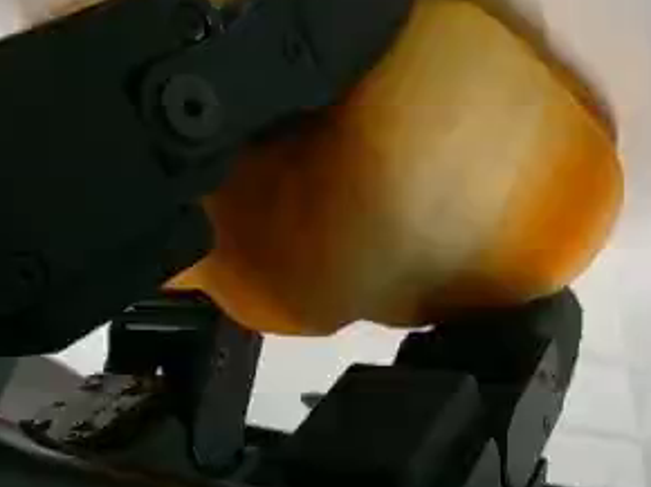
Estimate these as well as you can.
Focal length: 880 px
Prompt: From the camera's point of view, is the spot at pixel 301,290 more than 6 cm away? Reply YES or NO.
Response: YES

Prompt: Between the spot at pixel 620,391 and the spot at pixel 575,182, which is at greater depth? Answer in a sentence.
Response: The spot at pixel 620,391 sits farther back.

Prompt: How far does the spot at pixel 272,245 lie from the point of view of this shot? Answer in a sentence.
Response: It's about 12.1 cm away.

